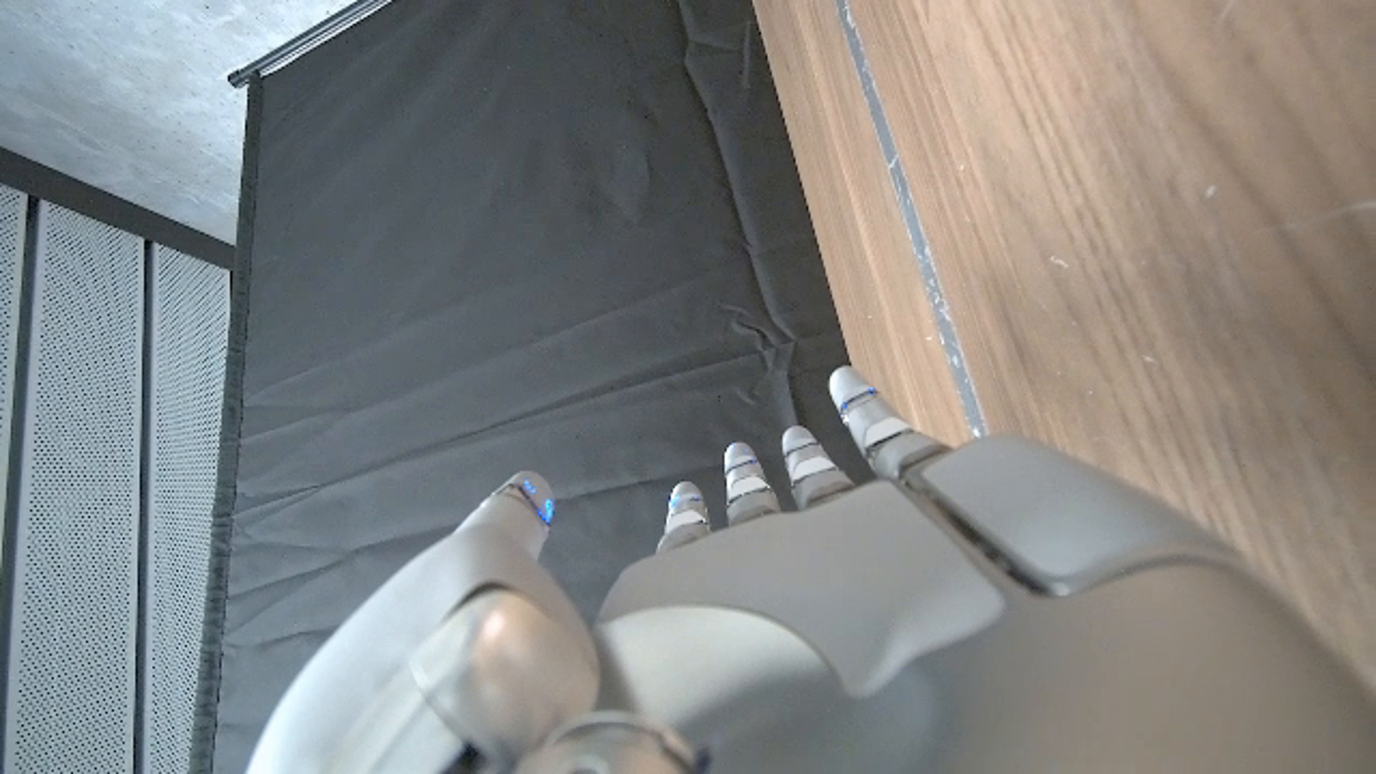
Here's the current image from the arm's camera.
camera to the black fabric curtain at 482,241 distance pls roughly 65.7 cm
